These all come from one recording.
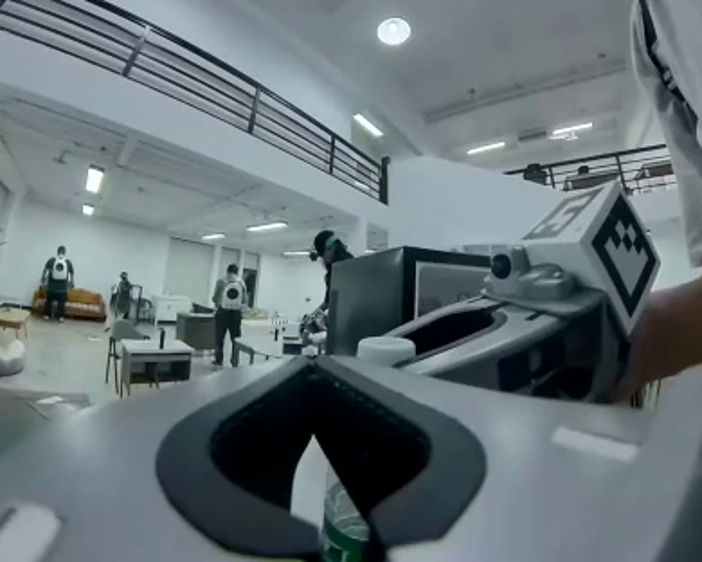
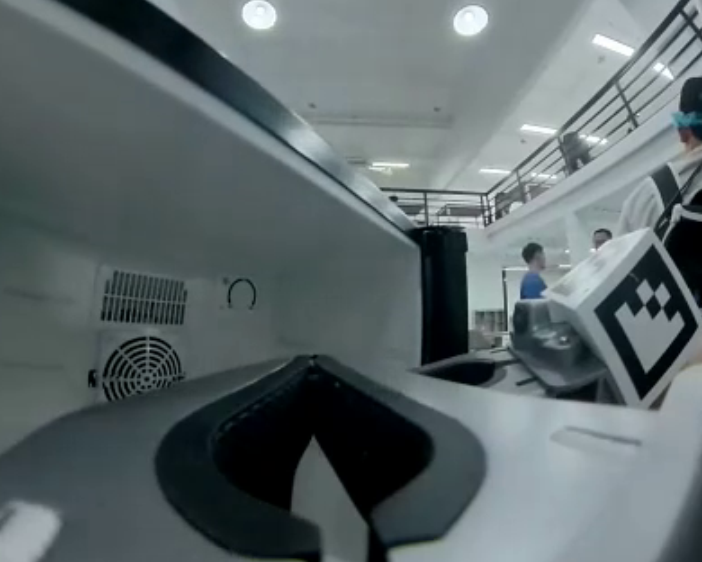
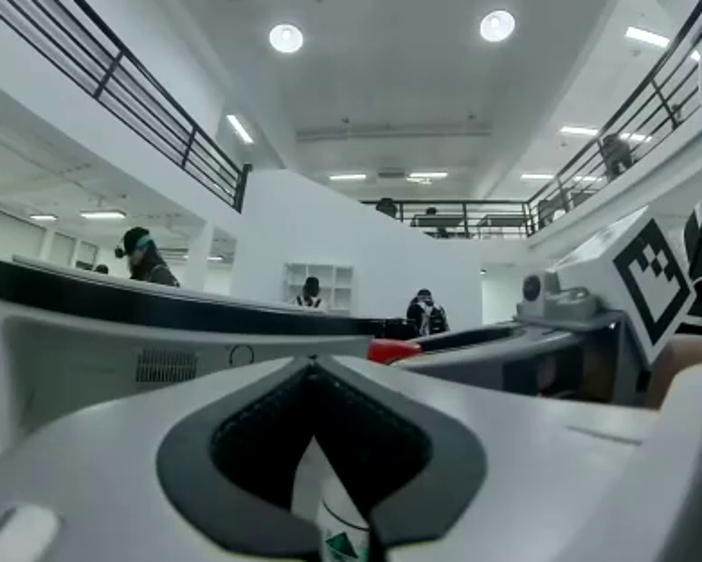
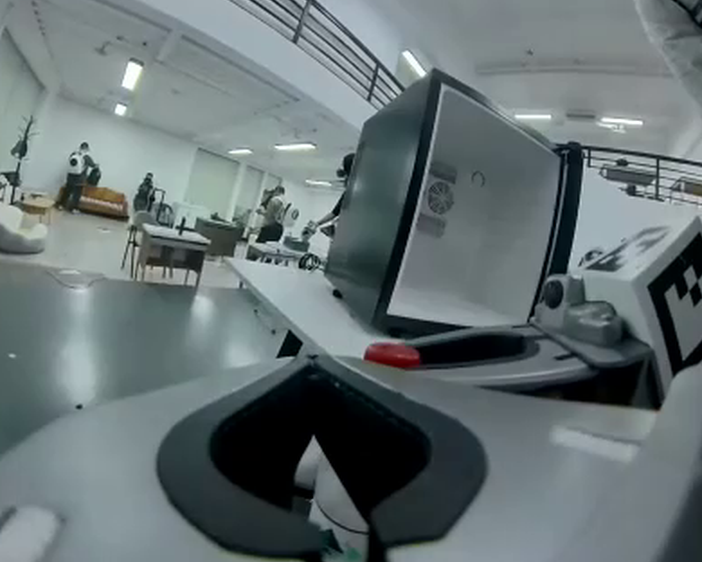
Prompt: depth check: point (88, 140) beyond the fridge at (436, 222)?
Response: yes

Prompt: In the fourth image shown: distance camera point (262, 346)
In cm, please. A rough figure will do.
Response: Looks like 193 cm.

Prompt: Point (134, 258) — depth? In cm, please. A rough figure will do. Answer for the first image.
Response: Close to 541 cm.

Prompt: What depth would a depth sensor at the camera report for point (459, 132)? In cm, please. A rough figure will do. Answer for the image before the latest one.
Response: Estimated at 609 cm.

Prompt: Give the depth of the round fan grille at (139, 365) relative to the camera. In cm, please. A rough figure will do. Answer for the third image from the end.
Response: Looks like 22 cm.

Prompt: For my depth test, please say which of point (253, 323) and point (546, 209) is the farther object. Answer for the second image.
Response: Point (546, 209), I'd say.

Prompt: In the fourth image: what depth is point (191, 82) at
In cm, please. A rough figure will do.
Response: Roughly 286 cm.

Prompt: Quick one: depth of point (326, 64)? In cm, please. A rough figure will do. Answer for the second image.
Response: Around 442 cm.

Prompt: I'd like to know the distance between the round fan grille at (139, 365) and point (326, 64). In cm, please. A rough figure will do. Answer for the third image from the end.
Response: Close to 615 cm.

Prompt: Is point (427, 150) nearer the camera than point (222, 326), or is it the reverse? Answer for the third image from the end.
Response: Point (222, 326) is in front.

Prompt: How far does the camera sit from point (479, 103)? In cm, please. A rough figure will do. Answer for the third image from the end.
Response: Roughly 525 cm from the viewpoint.

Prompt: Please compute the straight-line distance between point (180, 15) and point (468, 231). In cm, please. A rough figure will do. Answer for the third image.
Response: roughly 719 cm

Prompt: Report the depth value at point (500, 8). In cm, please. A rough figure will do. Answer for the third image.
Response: Approximately 280 cm.

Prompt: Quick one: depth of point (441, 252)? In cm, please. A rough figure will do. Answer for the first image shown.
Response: Approximately 46 cm.

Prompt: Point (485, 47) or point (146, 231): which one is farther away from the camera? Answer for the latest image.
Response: I'd go with point (485, 47).

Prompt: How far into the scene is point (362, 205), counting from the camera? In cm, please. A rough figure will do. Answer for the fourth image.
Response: Close to 59 cm.

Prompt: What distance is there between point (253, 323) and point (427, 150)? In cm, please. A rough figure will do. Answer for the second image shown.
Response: I'd say 828 cm.

